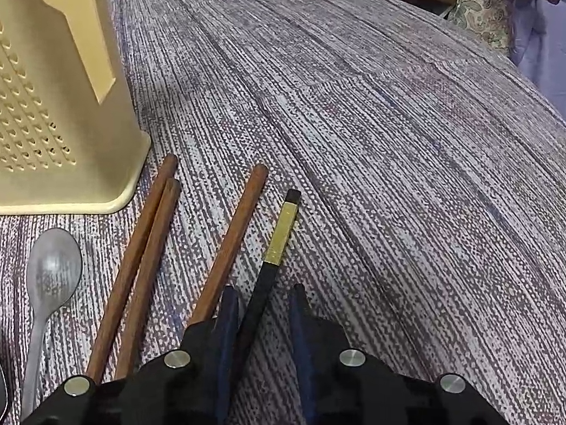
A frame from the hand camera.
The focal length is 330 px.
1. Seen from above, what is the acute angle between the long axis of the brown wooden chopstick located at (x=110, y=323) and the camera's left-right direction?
Approx. 84°.
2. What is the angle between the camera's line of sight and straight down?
Approx. 36°.
